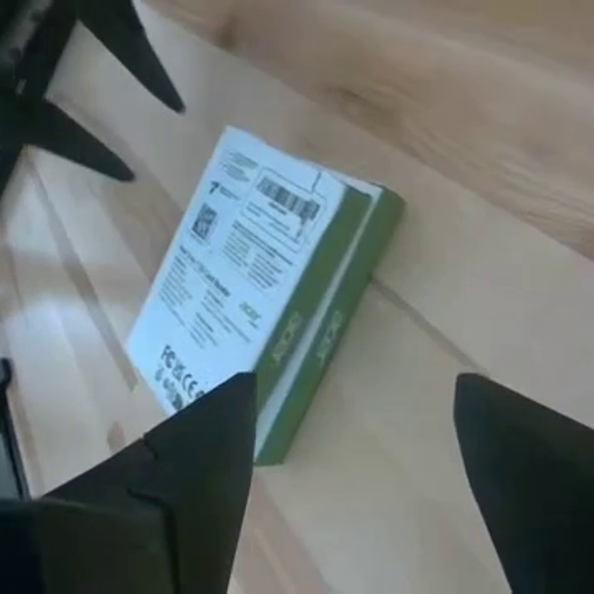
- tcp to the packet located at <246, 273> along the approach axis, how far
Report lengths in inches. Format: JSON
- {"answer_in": 3.7}
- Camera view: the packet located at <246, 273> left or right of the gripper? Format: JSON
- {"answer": "left"}
